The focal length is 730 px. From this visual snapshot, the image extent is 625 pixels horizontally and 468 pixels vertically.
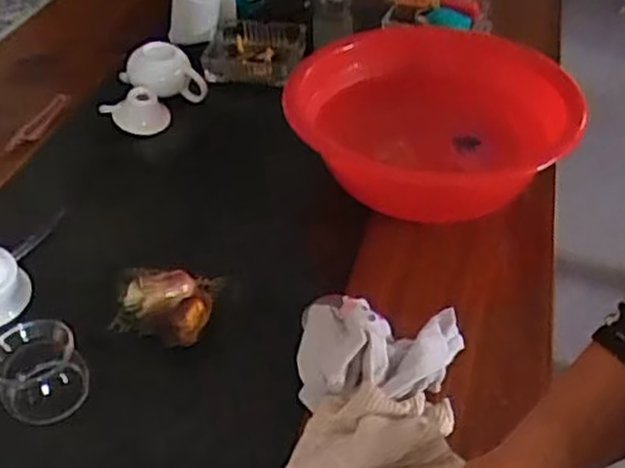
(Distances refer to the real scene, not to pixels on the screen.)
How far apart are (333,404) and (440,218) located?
252 mm

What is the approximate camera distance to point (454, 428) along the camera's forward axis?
1.844 feet

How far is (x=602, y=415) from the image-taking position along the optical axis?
377 millimetres

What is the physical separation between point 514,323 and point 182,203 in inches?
15.76

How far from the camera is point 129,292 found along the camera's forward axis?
2.065 ft

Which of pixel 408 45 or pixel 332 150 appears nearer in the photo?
pixel 332 150

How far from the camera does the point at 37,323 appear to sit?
22.79 inches

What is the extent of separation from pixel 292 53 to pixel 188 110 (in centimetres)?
17.4

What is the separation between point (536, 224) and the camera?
0.750 meters

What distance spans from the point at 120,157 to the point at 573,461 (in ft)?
2.110

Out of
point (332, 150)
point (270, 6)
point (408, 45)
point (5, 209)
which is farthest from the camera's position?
point (270, 6)

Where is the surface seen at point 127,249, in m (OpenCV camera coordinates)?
(-0.190, 0.016, 0.770)

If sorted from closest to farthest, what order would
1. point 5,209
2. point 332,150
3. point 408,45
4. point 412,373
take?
point 412,373 < point 332,150 < point 5,209 < point 408,45

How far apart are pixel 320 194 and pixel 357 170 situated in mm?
87

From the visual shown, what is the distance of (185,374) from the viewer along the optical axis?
2.036ft

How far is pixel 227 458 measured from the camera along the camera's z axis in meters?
0.558

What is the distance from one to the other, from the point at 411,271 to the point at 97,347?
0.290 meters

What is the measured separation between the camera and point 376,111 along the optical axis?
81.2 cm

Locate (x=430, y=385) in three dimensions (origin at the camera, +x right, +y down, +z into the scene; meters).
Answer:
(0.093, 0.120, 0.576)

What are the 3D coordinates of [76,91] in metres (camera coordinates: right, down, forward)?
(-0.319, -0.194, 1.012)

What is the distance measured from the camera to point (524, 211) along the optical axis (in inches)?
29.53

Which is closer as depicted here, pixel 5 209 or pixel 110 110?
pixel 5 209

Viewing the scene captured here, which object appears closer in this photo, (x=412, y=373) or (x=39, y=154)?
(x=412, y=373)
